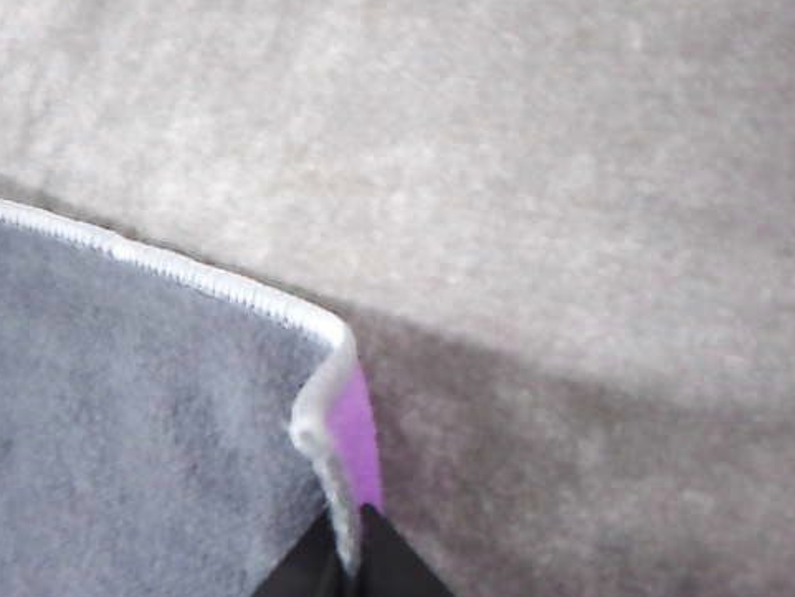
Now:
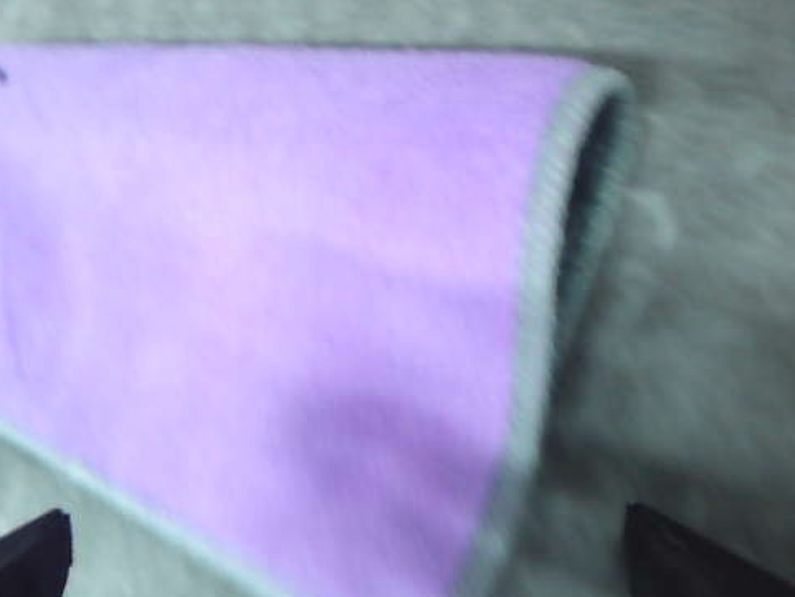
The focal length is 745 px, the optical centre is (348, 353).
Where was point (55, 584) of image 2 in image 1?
on the gripper
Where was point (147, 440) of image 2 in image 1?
out of view
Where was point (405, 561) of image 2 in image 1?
out of view
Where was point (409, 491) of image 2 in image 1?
out of view
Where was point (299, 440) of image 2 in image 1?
out of view
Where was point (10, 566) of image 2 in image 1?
on the gripper
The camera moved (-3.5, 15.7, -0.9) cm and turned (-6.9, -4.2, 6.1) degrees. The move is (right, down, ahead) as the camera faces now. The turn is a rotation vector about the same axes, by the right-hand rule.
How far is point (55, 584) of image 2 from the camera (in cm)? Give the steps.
In image 1: it moves with the camera, so can't triangulate
Depth by eye ≈ 10.2 cm
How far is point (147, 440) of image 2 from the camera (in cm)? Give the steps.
In image 1: out of view, so can't triangulate
Depth by eye ≈ 18.9 cm
